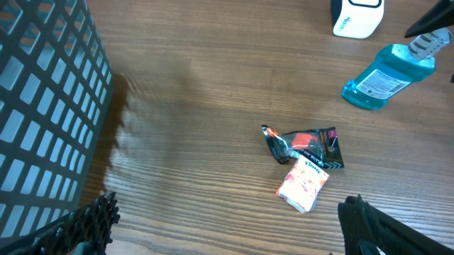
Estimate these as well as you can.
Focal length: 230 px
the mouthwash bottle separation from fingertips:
369 millimeters
